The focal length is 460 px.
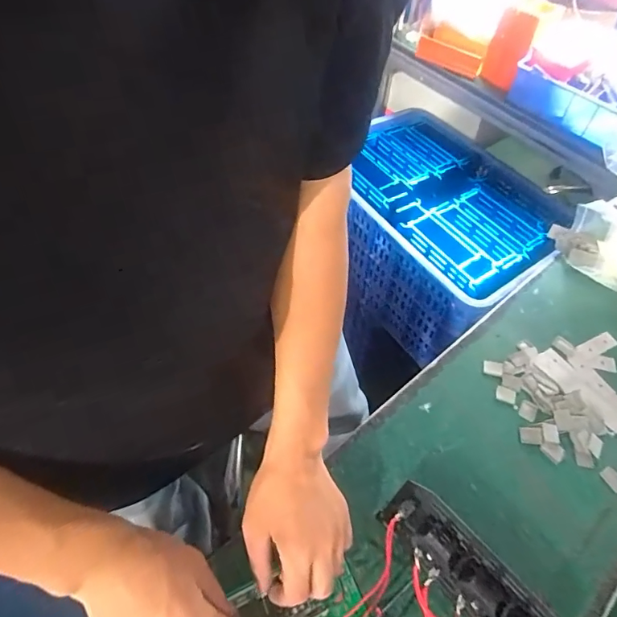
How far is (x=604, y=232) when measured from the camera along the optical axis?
67.0 centimetres

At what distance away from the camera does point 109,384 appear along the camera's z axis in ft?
1.143

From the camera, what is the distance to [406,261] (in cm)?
92.4

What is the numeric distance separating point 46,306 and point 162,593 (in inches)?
8.62

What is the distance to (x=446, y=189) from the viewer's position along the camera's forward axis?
1.036m

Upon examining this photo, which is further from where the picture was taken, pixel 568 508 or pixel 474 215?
pixel 474 215

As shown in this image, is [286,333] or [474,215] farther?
[474,215]

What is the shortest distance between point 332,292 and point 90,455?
0.214 meters

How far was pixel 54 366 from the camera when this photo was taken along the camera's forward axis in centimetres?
32.7

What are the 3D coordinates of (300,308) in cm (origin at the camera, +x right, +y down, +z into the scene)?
(-0.5, -0.1, 36.7)

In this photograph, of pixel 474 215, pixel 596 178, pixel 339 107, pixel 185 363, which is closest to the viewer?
pixel 339 107

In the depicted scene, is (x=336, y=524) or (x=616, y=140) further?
(x=616, y=140)

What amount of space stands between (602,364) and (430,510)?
32.3 cm

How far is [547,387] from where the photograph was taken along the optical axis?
0.548m

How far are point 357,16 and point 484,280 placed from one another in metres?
0.681

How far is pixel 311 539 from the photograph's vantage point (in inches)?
15.07

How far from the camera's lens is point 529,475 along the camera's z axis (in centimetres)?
49.4

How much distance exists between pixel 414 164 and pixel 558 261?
501 millimetres

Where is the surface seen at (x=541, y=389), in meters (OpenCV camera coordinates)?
(0.290, 0.099, 0.547)

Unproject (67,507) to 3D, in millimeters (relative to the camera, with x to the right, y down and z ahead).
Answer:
(-170, 141, 350)

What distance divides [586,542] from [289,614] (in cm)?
29.9

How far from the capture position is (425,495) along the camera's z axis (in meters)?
0.437

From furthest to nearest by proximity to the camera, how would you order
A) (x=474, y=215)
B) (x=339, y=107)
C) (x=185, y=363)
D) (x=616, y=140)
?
(x=474, y=215), (x=616, y=140), (x=185, y=363), (x=339, y=107)
